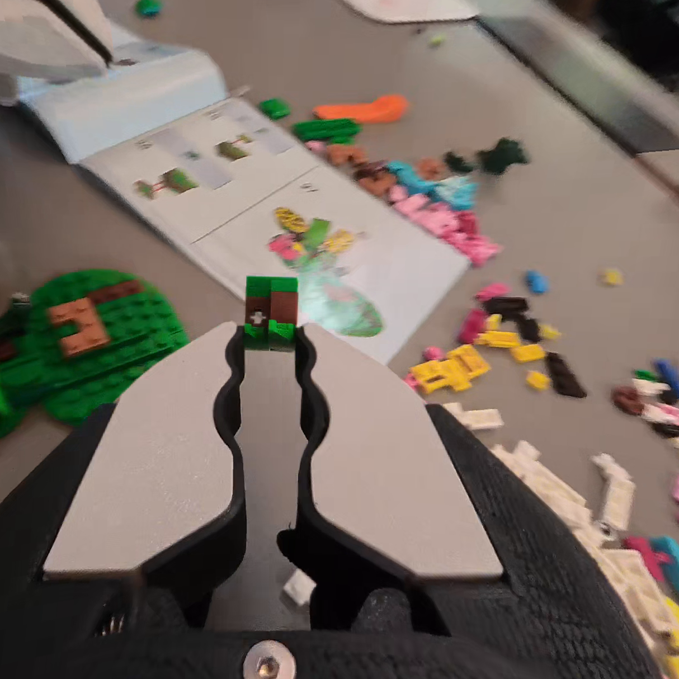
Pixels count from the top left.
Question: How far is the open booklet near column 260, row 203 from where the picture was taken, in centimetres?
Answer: 25.7 cm

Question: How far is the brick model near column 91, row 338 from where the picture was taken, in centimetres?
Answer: 16.0 cm

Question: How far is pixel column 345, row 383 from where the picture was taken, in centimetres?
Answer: 10.2 cm

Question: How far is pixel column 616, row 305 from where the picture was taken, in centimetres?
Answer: 30.6 cm

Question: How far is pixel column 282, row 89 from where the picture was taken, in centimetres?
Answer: 34.0 cm

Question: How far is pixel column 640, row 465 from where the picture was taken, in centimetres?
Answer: 23.4 cm

